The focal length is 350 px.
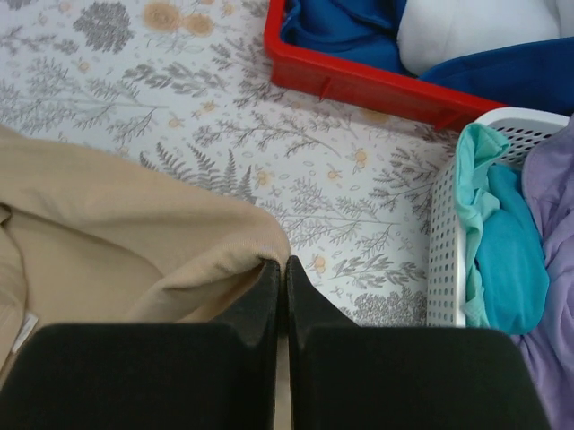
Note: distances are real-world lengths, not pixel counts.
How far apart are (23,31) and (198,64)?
0.173 metres

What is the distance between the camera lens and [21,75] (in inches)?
13.55

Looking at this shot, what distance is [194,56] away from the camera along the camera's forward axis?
0.384m

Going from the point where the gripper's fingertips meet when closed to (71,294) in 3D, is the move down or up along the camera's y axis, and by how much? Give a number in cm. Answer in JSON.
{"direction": "down", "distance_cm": 4.8}

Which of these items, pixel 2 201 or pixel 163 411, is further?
pixel 2 201

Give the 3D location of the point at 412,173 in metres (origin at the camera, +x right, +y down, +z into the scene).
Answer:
(0.145, -0.053, 0.410)

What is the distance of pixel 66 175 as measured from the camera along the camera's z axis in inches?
11.66

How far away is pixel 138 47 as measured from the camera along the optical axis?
0.374 m

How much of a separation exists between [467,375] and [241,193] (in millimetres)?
343

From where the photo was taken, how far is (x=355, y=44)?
0.375 metres

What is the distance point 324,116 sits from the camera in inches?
15.80

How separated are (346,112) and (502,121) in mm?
160

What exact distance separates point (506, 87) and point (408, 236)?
7.18 inches

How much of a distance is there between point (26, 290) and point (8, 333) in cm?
3.7

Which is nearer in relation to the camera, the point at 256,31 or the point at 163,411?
the point at 163,411

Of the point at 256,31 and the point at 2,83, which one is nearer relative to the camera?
the point at 2,83

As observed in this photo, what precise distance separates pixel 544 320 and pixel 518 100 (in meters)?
0.224

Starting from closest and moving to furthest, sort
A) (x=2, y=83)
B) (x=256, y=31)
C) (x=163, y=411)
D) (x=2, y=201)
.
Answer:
(x=163, y=411) → (x=2, y=201) → (x=2, y=83) → (x=256, y=31)

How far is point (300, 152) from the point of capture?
0.387 metres

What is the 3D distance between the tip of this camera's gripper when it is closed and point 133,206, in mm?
193

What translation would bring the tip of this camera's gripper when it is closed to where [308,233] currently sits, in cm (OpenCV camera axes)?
(2.4, -0.4, 22.1)

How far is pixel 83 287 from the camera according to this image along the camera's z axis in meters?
0.314

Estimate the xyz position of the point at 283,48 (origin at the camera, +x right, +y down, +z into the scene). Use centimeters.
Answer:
(-0.3, -15.4, 31.8)

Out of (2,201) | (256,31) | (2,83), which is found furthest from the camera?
(256,31)

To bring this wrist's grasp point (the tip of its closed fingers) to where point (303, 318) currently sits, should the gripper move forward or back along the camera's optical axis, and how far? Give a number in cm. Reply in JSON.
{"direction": "back", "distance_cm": 6.7}

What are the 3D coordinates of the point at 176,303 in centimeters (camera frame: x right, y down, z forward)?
(-5.0, 3.8, 15.9)

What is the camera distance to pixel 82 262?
317 millimetres
